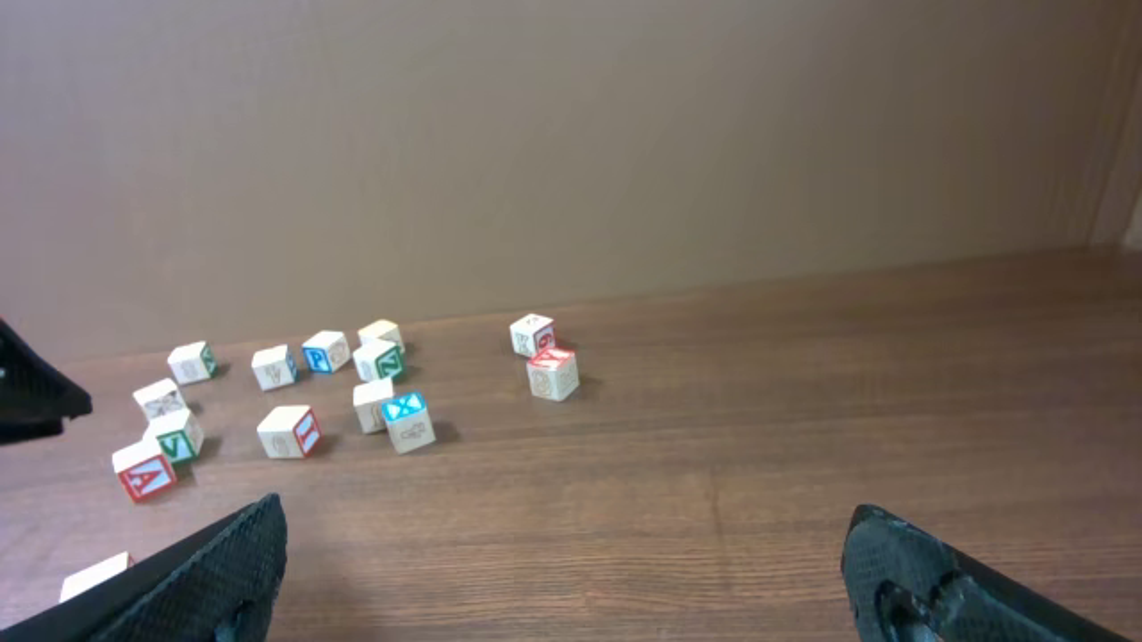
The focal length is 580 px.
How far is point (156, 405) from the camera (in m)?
0.507
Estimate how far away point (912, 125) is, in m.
0.547
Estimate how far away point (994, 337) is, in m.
0.460
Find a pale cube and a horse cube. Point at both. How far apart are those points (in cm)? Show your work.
Pale cube: pixel (370, 393), depth: about 46.1 cm
Horse cube: pixel (554, 368), depth: about 45.8 cm
Gap in the image plane: about 14.8 cm
Depth gap = 46.1 - 45.8 = 0.3 cm
Total distance = sqrt(gap in the image plane^2 + depth gap^2) = sqrt(14.8^2 + 0.3^2) = 14.8 cm
